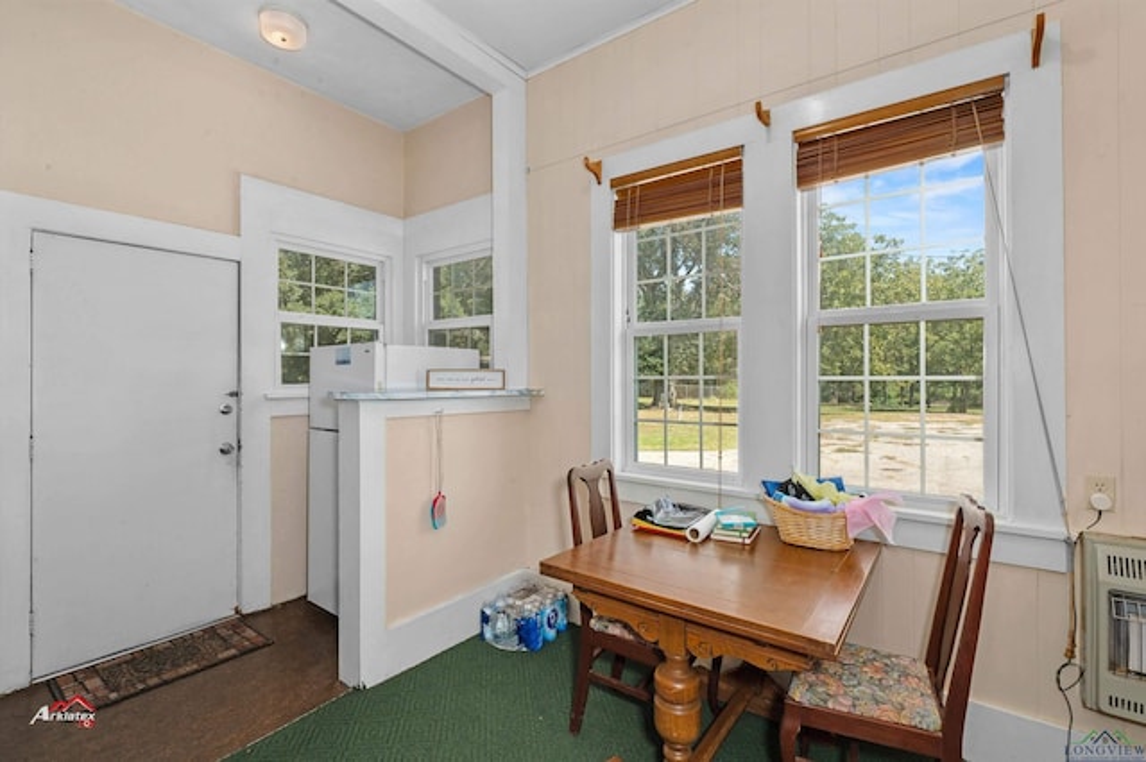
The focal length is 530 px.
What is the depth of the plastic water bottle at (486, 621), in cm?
270.3
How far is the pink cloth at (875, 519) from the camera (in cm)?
183.9
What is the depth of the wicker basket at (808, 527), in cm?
183.2
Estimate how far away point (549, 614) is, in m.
2.670
